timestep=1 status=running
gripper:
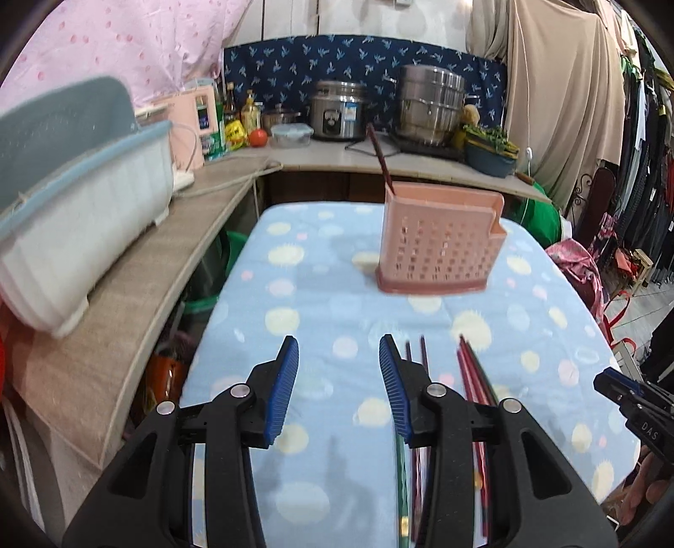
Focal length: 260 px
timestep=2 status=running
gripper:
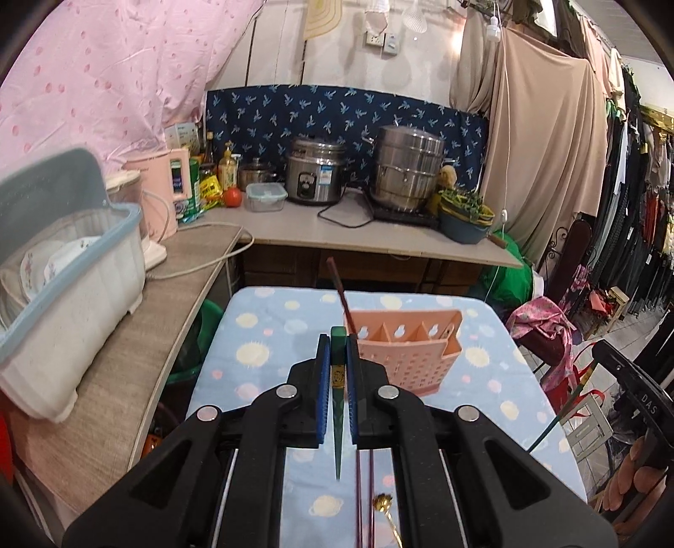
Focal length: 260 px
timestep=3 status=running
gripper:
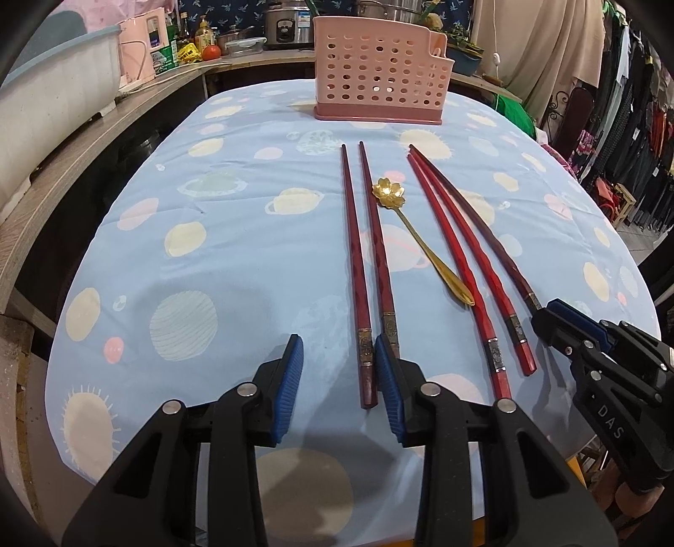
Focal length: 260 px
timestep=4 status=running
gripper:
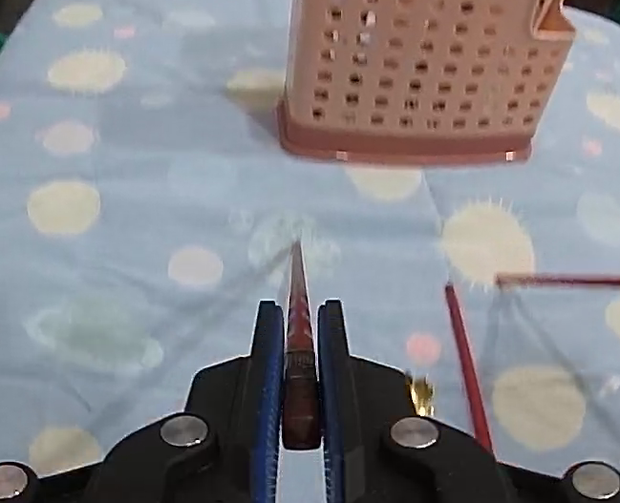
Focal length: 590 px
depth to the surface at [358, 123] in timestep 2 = 106.8 cm
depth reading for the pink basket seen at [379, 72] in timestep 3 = 24.3 cm
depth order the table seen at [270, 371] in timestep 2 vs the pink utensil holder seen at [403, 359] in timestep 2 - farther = The table
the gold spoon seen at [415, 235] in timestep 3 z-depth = 17.4 cm
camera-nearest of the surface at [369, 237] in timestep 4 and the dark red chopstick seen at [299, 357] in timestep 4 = The dark red chopstick seen at [299, 357] in timestep 4
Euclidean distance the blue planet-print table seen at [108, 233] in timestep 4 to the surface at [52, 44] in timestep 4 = 21.5 cm
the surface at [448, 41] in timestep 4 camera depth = 31.7 cm
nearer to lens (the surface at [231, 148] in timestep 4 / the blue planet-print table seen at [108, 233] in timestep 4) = The blue planet-print table seen at [108, 233] in timestep 4
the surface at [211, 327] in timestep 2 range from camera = 72.5 cm
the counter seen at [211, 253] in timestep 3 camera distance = 15.9 cm
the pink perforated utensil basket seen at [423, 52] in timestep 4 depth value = 32.3 cm
